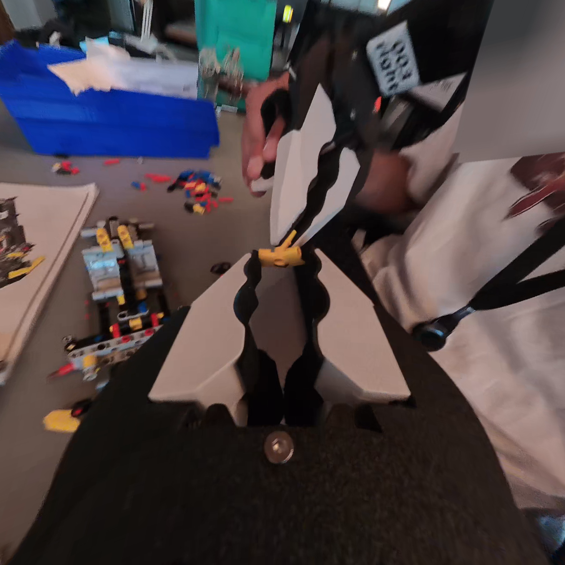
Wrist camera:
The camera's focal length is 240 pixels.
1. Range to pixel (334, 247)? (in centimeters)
33.3cm.
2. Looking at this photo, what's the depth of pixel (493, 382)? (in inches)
8.7in.
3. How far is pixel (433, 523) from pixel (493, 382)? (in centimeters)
25.3cm.
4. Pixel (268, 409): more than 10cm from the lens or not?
Yes.
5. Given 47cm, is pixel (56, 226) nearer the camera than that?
Yes.
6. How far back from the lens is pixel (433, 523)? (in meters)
0.040m.
